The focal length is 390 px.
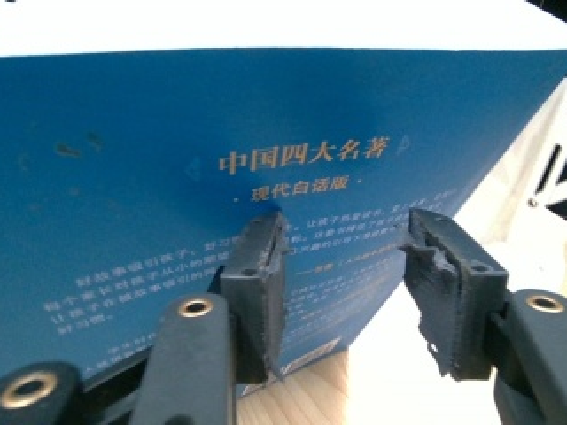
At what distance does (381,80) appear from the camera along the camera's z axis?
0.10 meters

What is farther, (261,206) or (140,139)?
(261,206)

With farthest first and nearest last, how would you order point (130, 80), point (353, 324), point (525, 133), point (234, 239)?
point (525, 133), point (353, 324), point (234, 239), point (130, 80)

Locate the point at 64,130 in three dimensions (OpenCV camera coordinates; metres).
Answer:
(-0.041, -0.015, 0.075)

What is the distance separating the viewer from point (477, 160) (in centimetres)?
15.1

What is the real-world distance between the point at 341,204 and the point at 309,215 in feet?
0.04

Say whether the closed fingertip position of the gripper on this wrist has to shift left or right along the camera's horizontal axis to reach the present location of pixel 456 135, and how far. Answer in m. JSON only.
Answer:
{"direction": "right", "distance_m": 0.043}

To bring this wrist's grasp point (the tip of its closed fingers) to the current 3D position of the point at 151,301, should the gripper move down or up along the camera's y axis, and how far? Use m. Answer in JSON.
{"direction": "down", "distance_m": 0.023}

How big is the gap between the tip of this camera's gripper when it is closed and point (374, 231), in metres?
0.05

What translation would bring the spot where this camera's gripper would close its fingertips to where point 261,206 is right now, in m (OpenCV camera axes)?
(-0.023, -0.008, -0.009)

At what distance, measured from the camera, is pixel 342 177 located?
0.12 m

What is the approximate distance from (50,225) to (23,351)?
0.181 ft

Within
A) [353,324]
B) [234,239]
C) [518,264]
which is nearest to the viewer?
[234,239]

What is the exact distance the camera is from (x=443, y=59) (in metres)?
0.10

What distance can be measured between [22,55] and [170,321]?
0.158 ft

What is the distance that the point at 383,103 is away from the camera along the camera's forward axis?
4.08 inches

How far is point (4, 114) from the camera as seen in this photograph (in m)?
0.07

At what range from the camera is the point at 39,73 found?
0.07 metres

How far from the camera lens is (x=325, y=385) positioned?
10.18 inches

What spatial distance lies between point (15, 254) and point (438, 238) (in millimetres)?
96

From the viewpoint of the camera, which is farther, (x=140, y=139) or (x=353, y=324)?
(x=353, y=324)

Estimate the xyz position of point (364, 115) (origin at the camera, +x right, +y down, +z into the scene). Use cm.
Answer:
(2.2, -2.6, 10.4)

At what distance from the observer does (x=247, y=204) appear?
0.10 metres

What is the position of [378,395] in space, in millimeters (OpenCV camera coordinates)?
(63, 122, 251)

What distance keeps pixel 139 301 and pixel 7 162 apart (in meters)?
0.06

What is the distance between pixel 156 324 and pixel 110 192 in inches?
2.68

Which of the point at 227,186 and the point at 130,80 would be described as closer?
the point at 130,80
